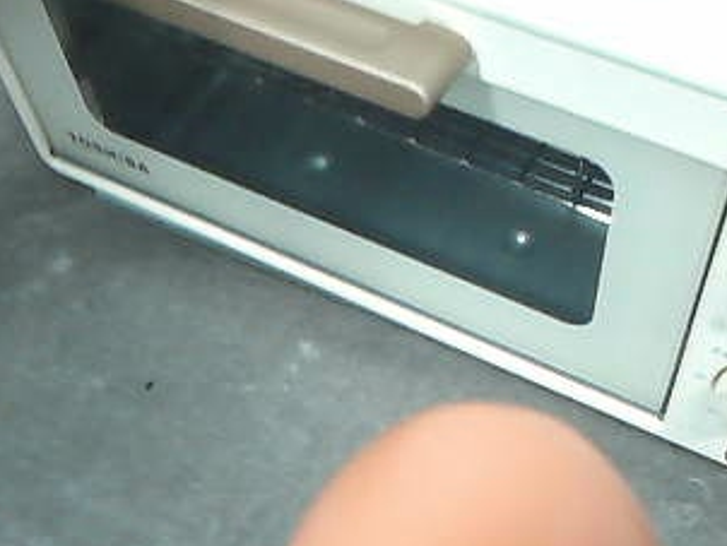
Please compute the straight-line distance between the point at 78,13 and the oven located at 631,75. Around 9.3 in, point to point.
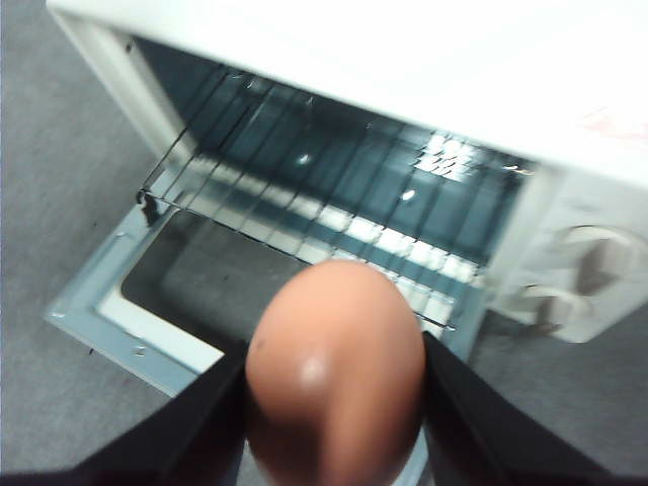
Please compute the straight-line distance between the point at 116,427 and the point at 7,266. Around 7.7 in, point to point.
